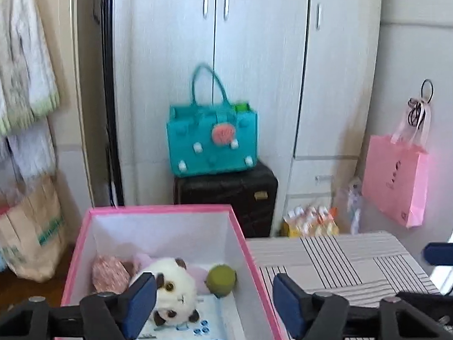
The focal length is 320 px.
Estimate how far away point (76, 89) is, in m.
1.095
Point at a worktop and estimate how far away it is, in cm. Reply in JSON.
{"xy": [336, 263], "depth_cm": 51.4}
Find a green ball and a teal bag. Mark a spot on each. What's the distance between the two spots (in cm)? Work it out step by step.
Green ball: at (221, 280), depth ≈ 40.7 cm
Teal bag: at (211, 140), depth ≈ 99.8 cm
Offset across the image ≈ 30.8 cm
Depth offset = 99.8 − 40.7 = 59.1 cm
Total distance = √(offset across the image² + depth offset²) = √(30.8² + 59.1²) = 66.6 cm
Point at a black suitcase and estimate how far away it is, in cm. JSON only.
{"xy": [226, 195], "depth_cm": 106.0}
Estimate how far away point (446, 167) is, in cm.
79.7
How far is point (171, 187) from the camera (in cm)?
127.2
